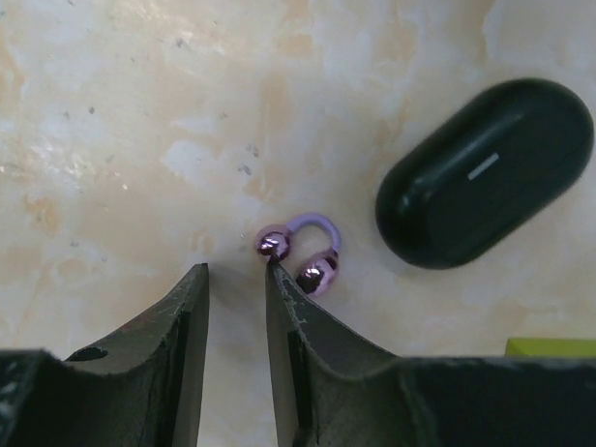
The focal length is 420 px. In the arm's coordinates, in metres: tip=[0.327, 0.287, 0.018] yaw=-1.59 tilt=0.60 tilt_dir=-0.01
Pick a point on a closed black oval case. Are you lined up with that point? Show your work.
Closed black oval case: pixel (484, 173)
Where the gripper would land if it went straight down: (237, 272)
Error right in the picture ~ 0.070 m
Error up in the picture ~ 0.041 m
Picture right, in the arm's axes = (cos(yaw), sin(yaw)) = (cos(-1.59), sin(-1.59)) = (-0.019, -1.000)
Picture up, in the arm's axes = (-sin(yaw), cos(yaw)) = (1.000, -0.019)
Move = error right * picture right + error up * picture up = 0.070 * (-0.019, -1.000) + 0.041 * (1.000, -0.019) = (0.040, -0.071) m
New position = tip + move = (0.327, 0.287) + (0.040, -0.071) = (0.367, 0.216) m
Distance to move = sqrt(0.040**2 + (-0.071)**2) = 0.081 m
Lined up (within 0.02 m)? 0.081 >= 0.02, so no
